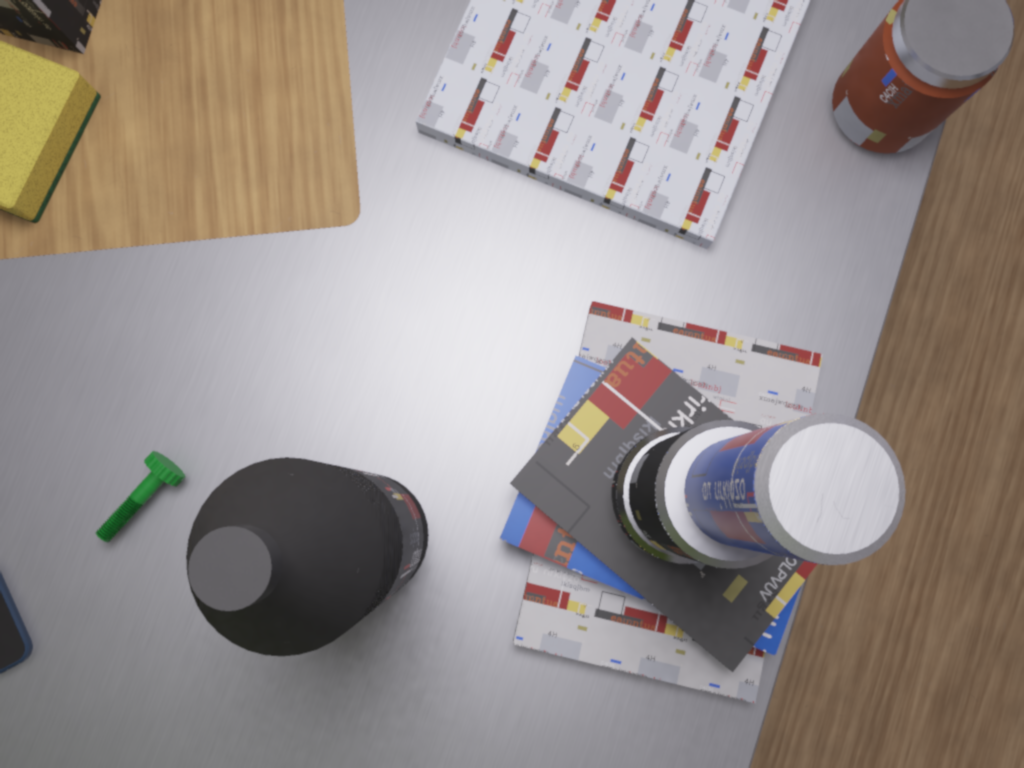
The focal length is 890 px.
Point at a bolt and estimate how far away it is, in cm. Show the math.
Pixel: (142, 493)
Endpoints: (97, 536), (172, 461)
Size in the image = √((172 - 97)² + (536 - 461)²) = 106 px
True size ≈ 7.2 cm
Distance from the camera = focal length · true size / size in the image = 890 · 7.2 / 106 = 60.5 cm
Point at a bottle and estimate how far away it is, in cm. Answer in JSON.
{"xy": [301, 552], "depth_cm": 35.2}
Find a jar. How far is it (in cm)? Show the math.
Pixel: (920, 69)
Endpoints: (875, 29), (966, 99)
Size in the image = √((966 - 875)² + (99 - 29)²) = 115 px
True size ≈ 7.4 cm
Distance from the camera = focal length · true size / size in the image = 890 · 7.4 / 115 = 57.3 cm
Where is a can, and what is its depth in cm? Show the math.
Pixel: (799, 490)
Endpoints: (781, 556), (810, 415)
Size in the image = √((810 - 781)² + (556 - 415)²) = 144 px
True size ≈ 5.1 cm
Distance from the camera = focal length · true size / size in the image = 890 · 5.1 / 144 = 31.5 cm
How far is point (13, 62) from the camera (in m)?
0.634
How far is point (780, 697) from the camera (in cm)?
122.3
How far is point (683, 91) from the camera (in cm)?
65.0
